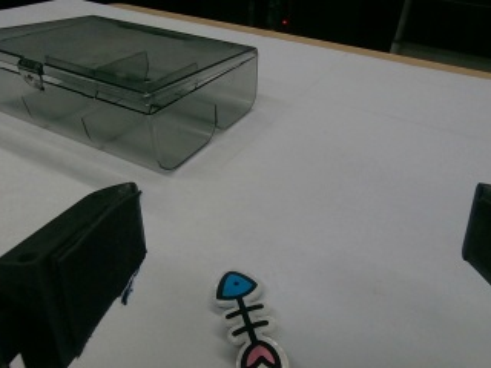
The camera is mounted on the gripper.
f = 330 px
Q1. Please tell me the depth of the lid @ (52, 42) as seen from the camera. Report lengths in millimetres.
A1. 287

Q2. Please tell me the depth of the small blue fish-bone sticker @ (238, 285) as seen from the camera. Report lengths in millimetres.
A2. 145

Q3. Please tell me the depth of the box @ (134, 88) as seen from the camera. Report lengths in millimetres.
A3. 179

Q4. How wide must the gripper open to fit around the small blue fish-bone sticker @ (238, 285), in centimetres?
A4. 1.5

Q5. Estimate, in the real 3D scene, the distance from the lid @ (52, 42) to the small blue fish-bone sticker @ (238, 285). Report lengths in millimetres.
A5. 282

